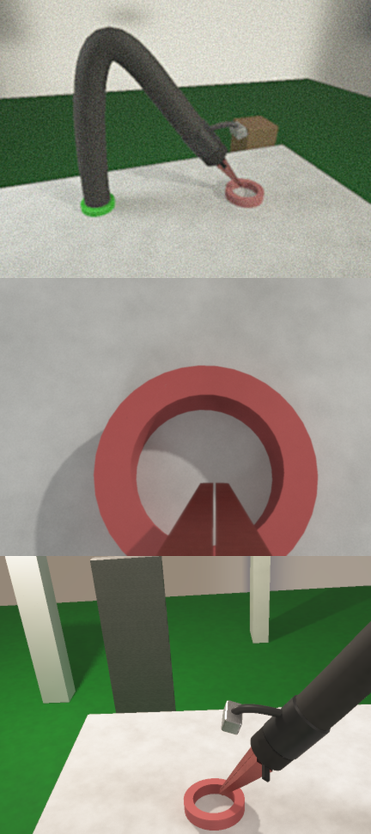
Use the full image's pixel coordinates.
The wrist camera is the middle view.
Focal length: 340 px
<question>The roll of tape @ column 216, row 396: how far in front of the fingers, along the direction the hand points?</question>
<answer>I'd say 4.2 cm.</answer>
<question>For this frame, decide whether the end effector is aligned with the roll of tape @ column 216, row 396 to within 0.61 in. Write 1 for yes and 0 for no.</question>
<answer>0</answer>
